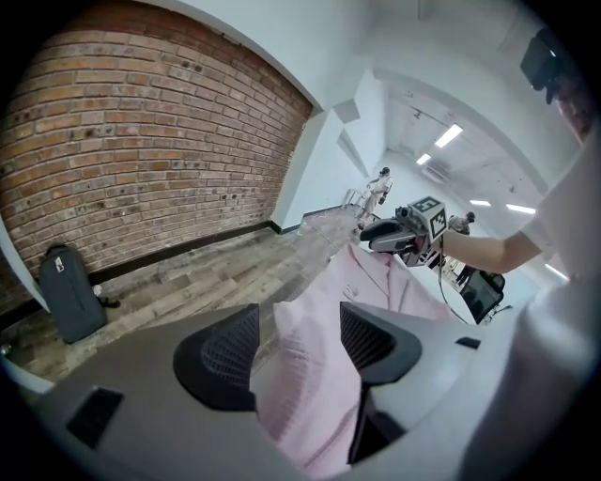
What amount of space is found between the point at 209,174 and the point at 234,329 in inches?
40.82

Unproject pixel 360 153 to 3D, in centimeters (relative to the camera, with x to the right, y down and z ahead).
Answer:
(126.7, -175.5, 261.5)

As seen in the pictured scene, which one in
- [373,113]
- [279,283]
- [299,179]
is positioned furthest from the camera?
[373,113]

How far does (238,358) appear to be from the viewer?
6.3cm

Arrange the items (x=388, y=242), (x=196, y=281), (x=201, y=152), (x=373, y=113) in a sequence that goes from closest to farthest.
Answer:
(x=388, y=242) < (x=201, y=152) < (x=196, y=281) < (x=373, y=113)

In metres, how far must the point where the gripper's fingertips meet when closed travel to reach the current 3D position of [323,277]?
0.098

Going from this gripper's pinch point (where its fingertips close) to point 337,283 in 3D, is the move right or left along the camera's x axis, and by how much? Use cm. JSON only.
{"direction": "right", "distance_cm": 4.9}

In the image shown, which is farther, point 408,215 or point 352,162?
point 352,162

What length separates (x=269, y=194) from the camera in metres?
1.442

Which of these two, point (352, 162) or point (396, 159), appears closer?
point (352, 162)

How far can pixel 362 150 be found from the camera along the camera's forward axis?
2.667 metres

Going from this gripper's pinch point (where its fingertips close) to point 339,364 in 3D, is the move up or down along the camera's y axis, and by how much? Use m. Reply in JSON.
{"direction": "down", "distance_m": 0.067}

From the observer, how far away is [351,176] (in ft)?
11.498

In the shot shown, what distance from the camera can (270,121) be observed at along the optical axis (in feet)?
2.950

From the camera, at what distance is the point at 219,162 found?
807mm

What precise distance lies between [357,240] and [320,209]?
3.361 feet

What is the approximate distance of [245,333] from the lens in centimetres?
7.1

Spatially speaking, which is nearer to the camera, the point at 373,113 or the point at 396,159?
the point at 373,113

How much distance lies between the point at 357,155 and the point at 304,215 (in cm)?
176.7

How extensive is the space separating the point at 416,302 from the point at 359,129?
263.3 centimetres

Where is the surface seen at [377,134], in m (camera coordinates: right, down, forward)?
(1.974, -2.584, 2.871)

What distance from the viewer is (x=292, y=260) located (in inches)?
55.92

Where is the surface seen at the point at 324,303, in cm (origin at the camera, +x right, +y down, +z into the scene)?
(3.0, 8.4, 16.6)

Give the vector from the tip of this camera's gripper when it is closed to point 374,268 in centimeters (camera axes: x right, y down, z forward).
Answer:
(14.8, 1.3, 16.4)

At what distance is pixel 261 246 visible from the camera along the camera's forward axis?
1.394 m

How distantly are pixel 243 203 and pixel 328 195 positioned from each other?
2138 mm

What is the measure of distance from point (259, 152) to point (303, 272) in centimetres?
113.3
